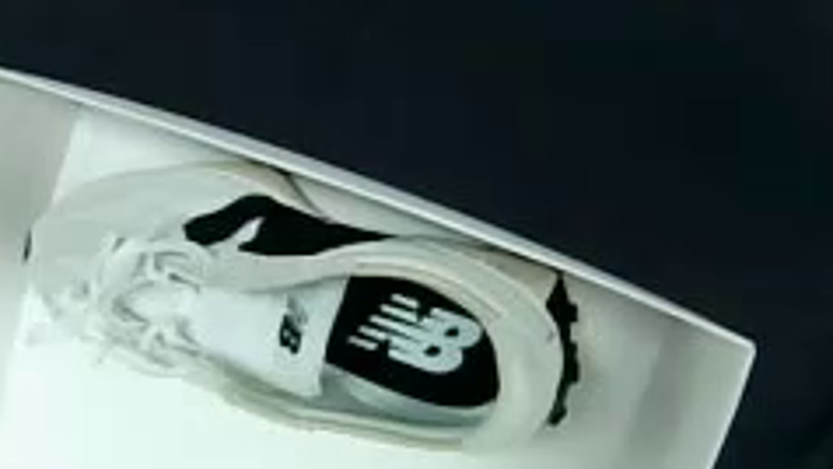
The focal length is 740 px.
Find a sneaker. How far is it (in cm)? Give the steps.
Pixel: (201, 271)
Endpoints: (266, 410), (333, 222)
Apparent size = sqrt((333 - 266)^2 + (410 - 222)^2) = 200 px
True size ≈ 8.7 cm
Distance = focal length * true size / apparent size = 740 * 8.7 / 200 = 32.2 cm
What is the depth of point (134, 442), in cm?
42.2
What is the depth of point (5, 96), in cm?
34.3
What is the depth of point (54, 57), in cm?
41.9
